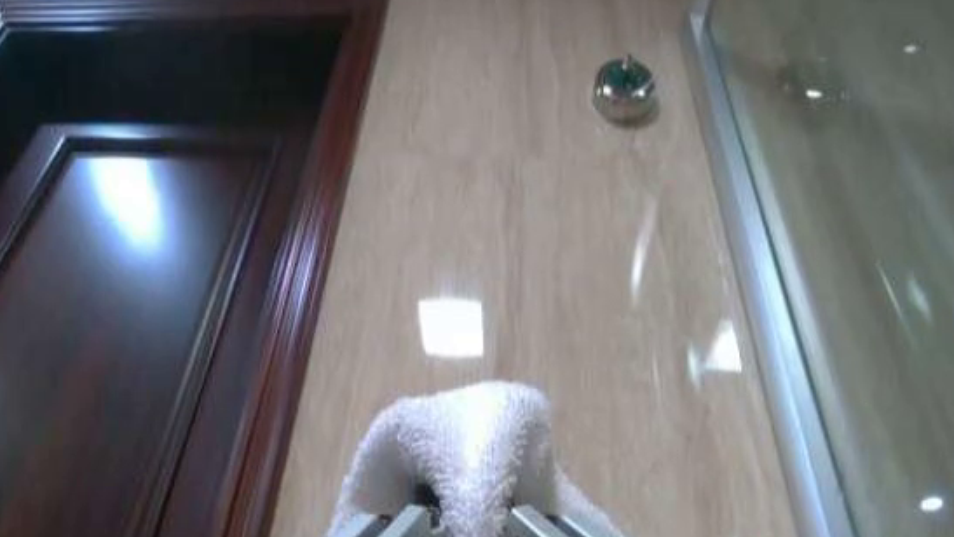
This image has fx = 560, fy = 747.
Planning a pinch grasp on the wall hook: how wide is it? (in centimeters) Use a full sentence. Edge to edge, the wall hook spans 9.4 centimeters.
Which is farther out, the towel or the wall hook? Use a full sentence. As for the towel and the wall hook, the farther away is the wall hook.
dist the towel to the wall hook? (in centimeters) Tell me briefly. Straight-line distance, the towel to the wall hook: 74.8 centimeters.
